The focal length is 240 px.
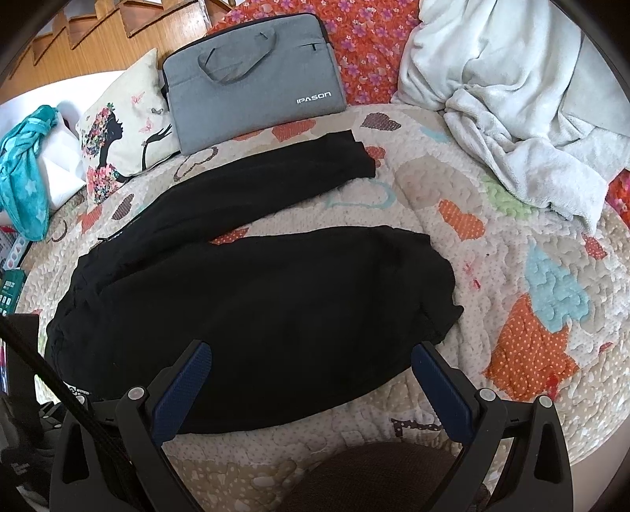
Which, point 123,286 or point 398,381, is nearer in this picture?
point 398,381

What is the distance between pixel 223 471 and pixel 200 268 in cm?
17.8

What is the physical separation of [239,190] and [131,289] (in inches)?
6.74

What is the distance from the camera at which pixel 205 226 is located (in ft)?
0.806

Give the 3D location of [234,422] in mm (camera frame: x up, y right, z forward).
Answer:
(-104, -54, 138)

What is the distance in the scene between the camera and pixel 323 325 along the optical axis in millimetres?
162

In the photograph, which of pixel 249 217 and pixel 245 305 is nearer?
pixel 245 305

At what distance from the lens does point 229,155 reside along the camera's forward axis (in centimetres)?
38.1

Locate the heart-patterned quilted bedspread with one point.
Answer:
(532, 283)

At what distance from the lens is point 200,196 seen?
28.3cm

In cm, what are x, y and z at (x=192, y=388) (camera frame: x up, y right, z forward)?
(-5.0, -5.1, 8.6)

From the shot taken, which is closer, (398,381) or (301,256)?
(398,381)

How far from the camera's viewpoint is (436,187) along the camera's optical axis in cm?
24.5

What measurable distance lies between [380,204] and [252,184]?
150 mm

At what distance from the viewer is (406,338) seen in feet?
0.464

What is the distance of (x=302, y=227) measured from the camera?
9.36 inches

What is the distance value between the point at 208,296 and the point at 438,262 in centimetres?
18.6

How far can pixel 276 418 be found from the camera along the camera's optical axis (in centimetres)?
13.5
